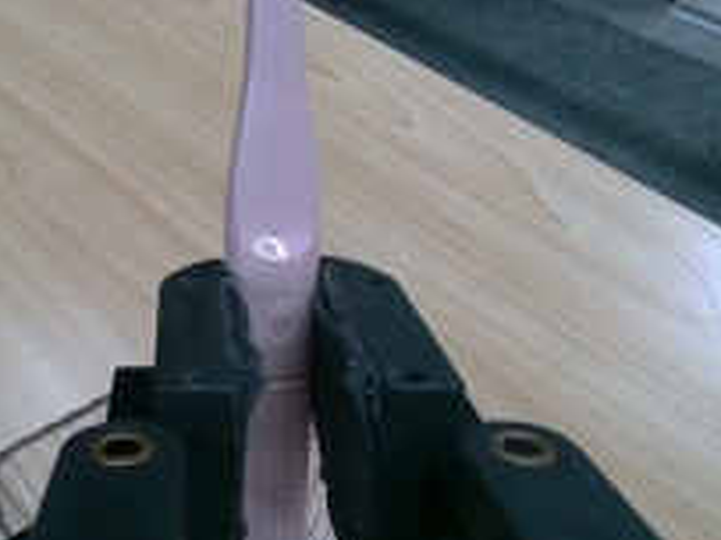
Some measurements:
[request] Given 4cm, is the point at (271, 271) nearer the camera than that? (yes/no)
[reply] No.
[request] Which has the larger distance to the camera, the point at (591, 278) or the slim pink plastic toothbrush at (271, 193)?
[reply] The point at (591, 278).
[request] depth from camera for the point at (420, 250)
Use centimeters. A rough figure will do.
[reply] The depth is 34cm.
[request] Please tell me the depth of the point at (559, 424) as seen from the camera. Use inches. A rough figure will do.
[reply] Looks like 12in.
